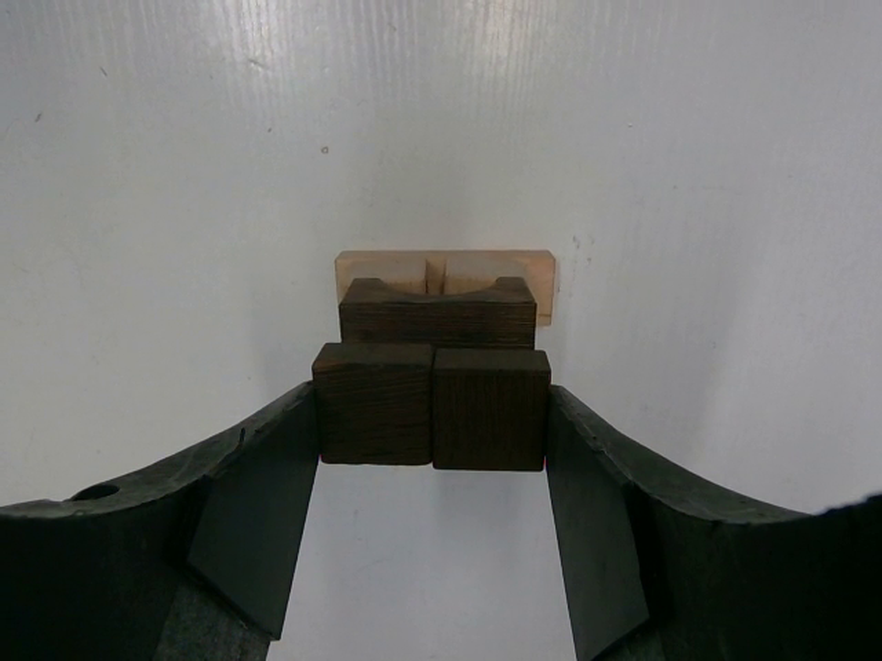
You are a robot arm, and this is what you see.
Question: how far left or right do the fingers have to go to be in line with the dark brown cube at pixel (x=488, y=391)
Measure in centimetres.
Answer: 1.4 cm to the right.

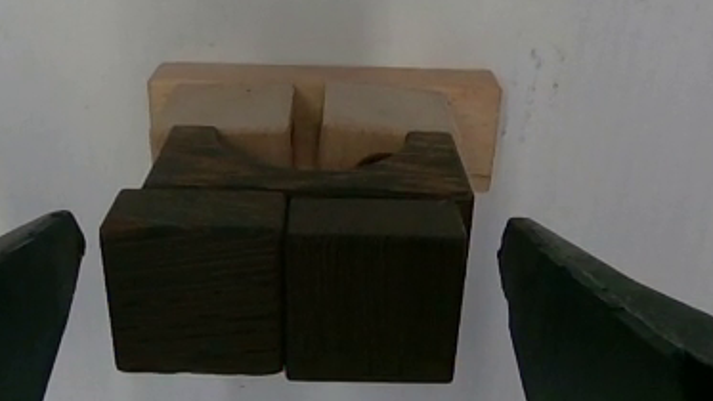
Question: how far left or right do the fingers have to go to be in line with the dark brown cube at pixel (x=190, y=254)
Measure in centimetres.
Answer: 1.4 cm to the left.

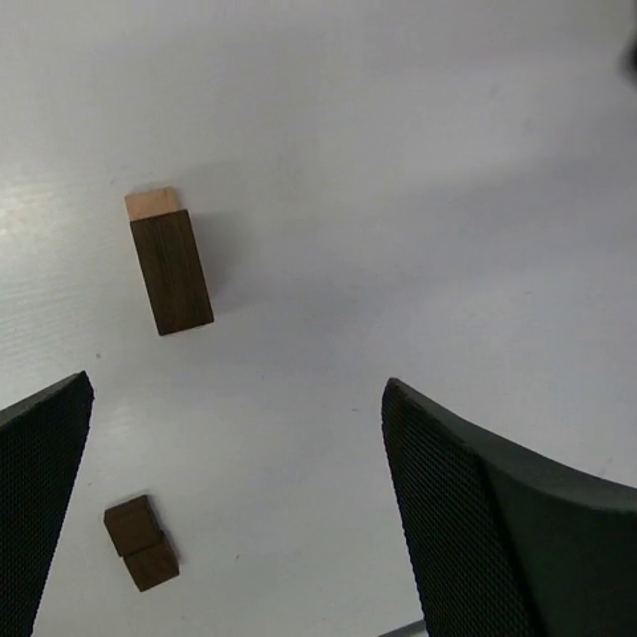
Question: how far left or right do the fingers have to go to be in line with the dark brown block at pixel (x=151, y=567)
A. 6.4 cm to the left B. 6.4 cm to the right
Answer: A

